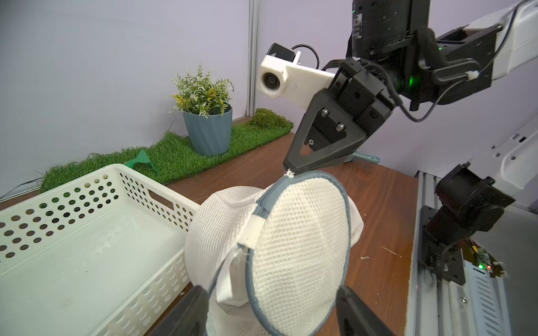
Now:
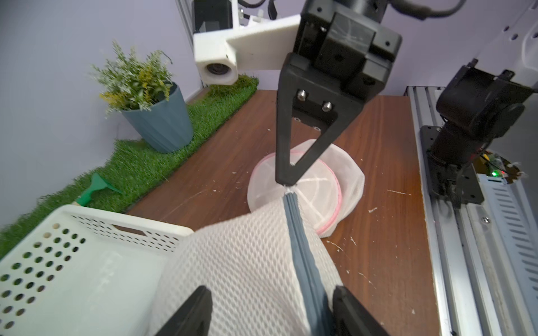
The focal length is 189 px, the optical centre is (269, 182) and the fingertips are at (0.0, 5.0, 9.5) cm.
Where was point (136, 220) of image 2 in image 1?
[171, 192]
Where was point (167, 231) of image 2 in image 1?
[194, 208]
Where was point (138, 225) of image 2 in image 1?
[171, 196]
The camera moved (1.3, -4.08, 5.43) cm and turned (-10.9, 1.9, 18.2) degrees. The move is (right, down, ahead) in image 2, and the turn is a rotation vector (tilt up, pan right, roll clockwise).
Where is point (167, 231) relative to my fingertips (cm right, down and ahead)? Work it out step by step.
Same point in image 1: (194, 208)
Lens distortion: small
With the camera's turn undone = (194, 208) rotated by (10.9, -1.9, -18.2) degrees = (195, 196)
Parallax in y = 196 − 231 = -35 px
Pixels from centre = 196 − 182 = 14 px
Depth = (focal length × move down − pixels from centre × move ahead) ÷ parallax = (189 × (-4.08) − 14 × 5.43) ÷ (-35) = (-771.12 − 76.02) ÷ (-35) = -847.14 ÷ (-35) = 24.2 cm
Right of the camera ≈ -13.1 cm
Down from the camera ≈ 5.8 cm
From the fingertips = (right, down, depth) − fingertips = (-13.1, 5.8, 24.2) − (0.0, 5.0, 9.5) = (-13.1, 0.8, 14.7) cm
If I closed now, would that point be between the fingertips? no
